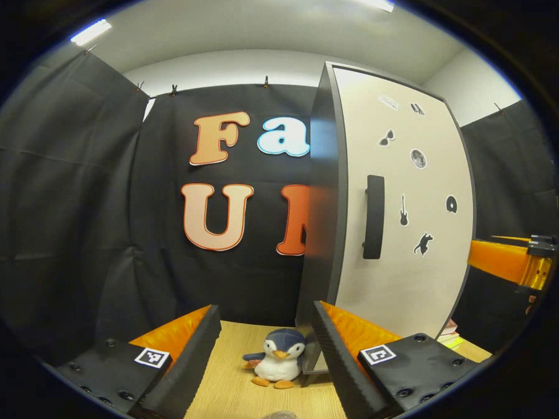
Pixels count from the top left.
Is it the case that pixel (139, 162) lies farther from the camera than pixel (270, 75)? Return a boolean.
false
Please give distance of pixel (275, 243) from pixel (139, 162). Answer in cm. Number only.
78.2
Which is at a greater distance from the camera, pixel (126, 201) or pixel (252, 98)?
pixel (252, 98)
